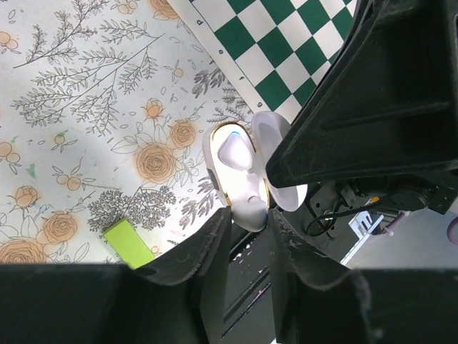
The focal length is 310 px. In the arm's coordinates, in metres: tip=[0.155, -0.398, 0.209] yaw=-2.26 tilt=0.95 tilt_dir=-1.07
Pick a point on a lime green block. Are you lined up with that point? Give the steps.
Lime green block: pixel (128, 244)
Spot straight below the gripper: (244, 212)
Error right in the image ≈ -0.040 m
Error up in the image ≈ -0.051 m
Image right, in the arm's axes = (cos(yaw), sin(yaw)) = (cos(-2.26), sin(-2.26)) = (-0.636, -0.772)
Image up, in the arm's axes = (-sin(yaw), cos(yaw)) = (0.772, -0.636)
Move = error right × image right + error up × image up = -0.040 × (-0.636, -0.772) + (-0.051) × (0.772, -0.636) = (-0.014, 0.063) m
New position = tip + move = (0.155, -0.398) + (-0.014, 0.063) = (0.141, -0.335) m
Length of the move = √((-0.014)² + 0.063²) = 0.065 m
Lined up (within 0.02 m)? 0.065 ≥ 0.02, so no
